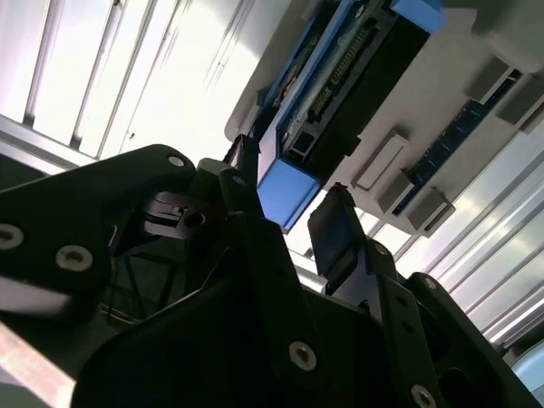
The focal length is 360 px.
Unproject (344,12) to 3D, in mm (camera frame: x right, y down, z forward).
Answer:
(31, -81, 151)

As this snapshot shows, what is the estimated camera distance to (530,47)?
5.28 inches

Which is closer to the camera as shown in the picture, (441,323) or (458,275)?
(441,323)

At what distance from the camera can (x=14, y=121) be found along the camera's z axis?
295 millimetres

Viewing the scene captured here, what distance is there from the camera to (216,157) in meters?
0.314

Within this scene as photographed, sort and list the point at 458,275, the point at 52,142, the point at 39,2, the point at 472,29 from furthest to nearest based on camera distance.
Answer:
the point at 458,275 > the point at 52,142 > the point at 39,2 > the point at 472,29

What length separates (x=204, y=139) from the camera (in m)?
0.306

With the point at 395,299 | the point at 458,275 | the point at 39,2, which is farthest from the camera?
the point at 458,275

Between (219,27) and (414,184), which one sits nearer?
(219,27)

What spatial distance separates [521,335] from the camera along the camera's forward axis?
0.425 metres

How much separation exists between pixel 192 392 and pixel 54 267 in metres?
0.031

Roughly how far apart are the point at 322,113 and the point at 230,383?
0.338 ft

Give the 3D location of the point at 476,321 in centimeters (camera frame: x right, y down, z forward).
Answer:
(23.6, 13.6, 41.7)

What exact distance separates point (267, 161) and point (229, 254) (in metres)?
0.068

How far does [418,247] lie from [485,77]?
0.170 meters

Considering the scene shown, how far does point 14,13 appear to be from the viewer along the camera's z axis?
25.7 cm

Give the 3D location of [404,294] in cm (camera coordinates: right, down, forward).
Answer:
(3.6, 2.4, 9.7)

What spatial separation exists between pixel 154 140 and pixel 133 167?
227 millimetres

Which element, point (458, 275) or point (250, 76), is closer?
point (250, 76)

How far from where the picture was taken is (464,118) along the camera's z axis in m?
0.277

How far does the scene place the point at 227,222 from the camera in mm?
96

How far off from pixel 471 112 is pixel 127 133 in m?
0.276

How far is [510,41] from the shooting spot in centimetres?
13.3
